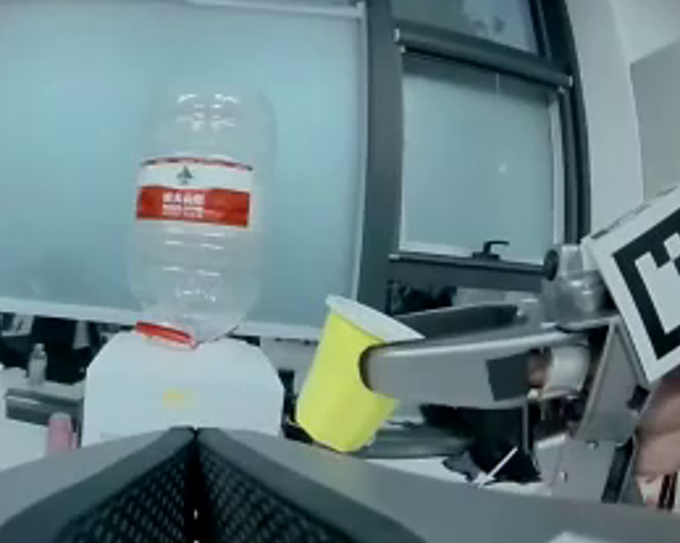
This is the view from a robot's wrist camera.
Which one is closer to the lens, the cup at <342, 373> or the dispenser at <177, 384>, in this image? cup
how far is the dispenser at <177, 384> from the cup at <342, 373> in real life
Use cm. Leave out the unit. 37.8
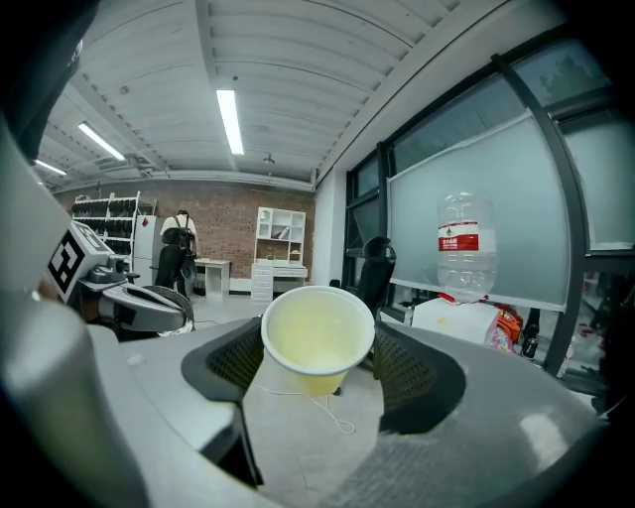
Which one is closer to the lens, the surface at <265, 177> or the surface at <333, 139>, in this image? surface at <333, 139>
how far is the surface at <265, 177> from the surface at <264, 188> in real life
Use cm. Leave out the unit. 33.9
